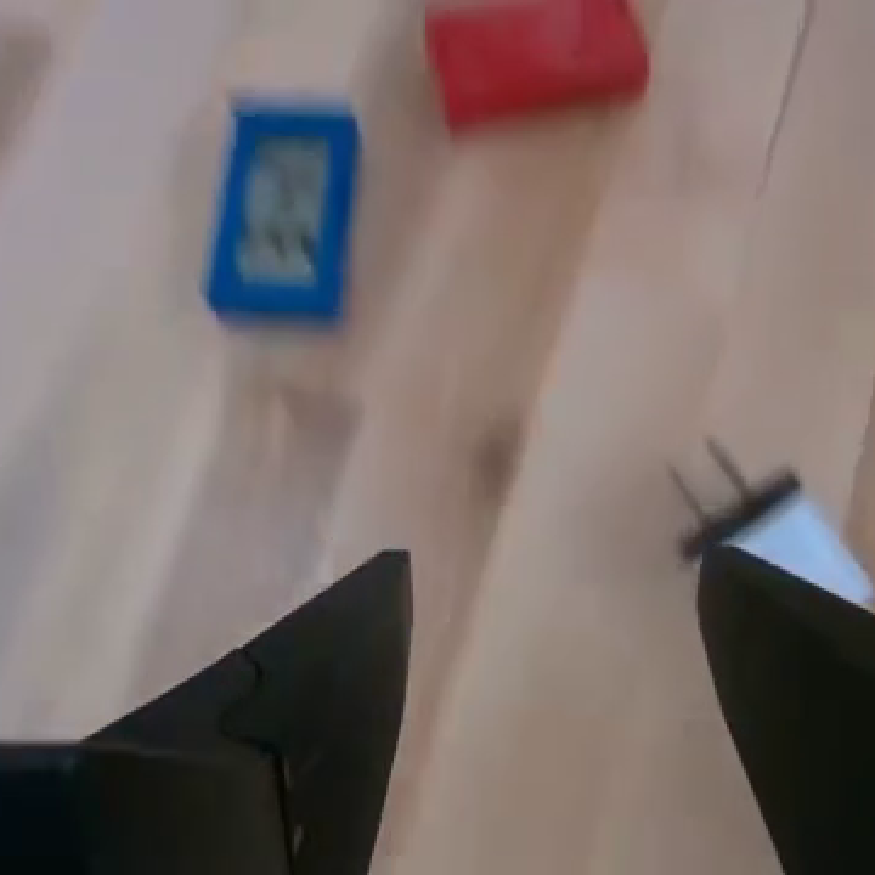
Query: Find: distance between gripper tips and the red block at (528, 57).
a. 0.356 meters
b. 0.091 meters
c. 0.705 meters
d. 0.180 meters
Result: d
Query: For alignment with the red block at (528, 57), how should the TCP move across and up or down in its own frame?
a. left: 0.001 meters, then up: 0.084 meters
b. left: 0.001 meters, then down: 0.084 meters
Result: a
